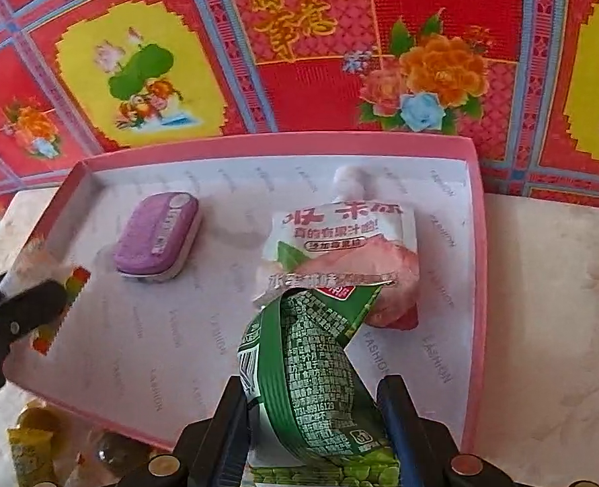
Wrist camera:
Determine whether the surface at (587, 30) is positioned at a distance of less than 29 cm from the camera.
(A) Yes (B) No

A

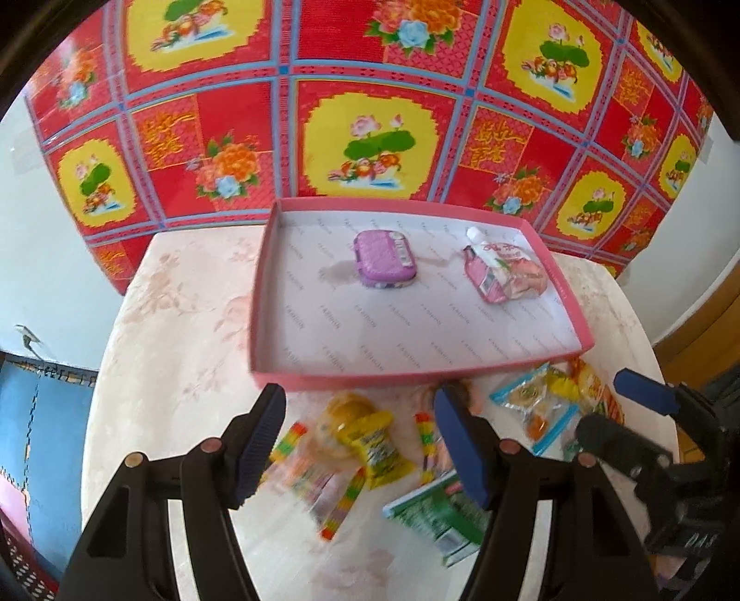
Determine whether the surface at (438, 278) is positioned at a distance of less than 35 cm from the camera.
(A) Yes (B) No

A

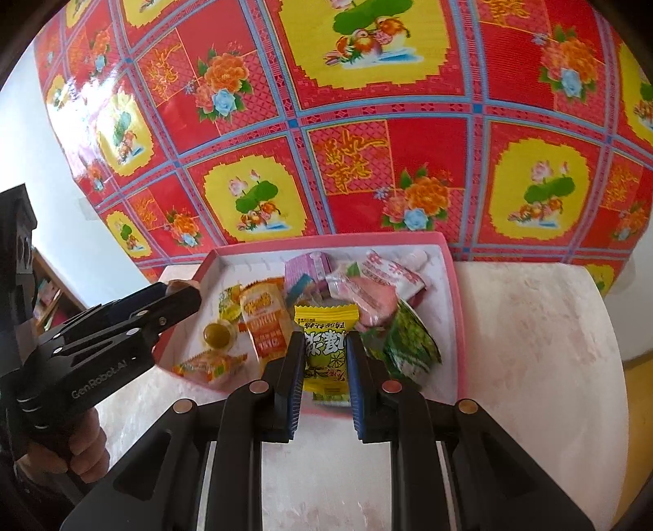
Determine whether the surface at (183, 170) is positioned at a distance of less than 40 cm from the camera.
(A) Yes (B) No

A

